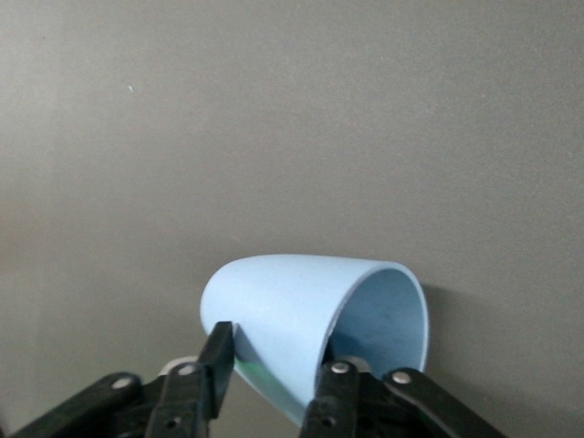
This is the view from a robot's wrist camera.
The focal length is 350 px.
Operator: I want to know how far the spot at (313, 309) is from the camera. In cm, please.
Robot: 12.6 centimetres.
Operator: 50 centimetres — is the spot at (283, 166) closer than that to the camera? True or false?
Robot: true
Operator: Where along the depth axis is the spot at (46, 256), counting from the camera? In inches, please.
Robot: Its depth is about 16.0 inches.
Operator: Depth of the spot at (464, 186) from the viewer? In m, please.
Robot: I'd say 0.175 metres.
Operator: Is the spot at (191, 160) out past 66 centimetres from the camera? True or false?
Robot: false
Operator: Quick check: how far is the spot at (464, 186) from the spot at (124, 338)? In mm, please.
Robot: 313 millimetres or so.
